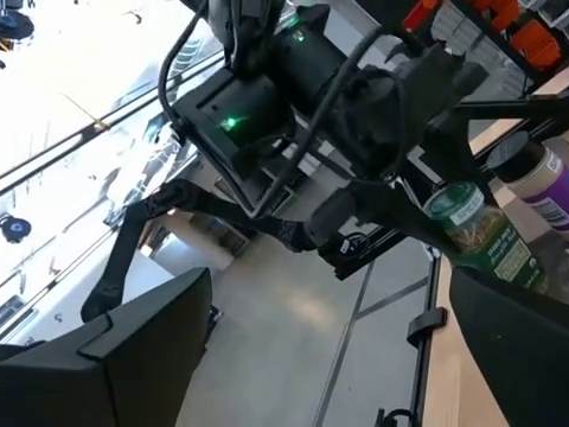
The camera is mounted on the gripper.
Which is closest to the camera between pixel (387,330) and pixel (419,179)?

pixel (419,179)

Which is closest to the camera between pixel (398,192) and pixel (401,80)?

pixel (401,80)

Which is closest to the camera between pixel (451,224) and pixel (352,345)?

pixel (451,224)

Could you estimate how far pixel (566,214) is from the camera? Report lengths in mm.

332

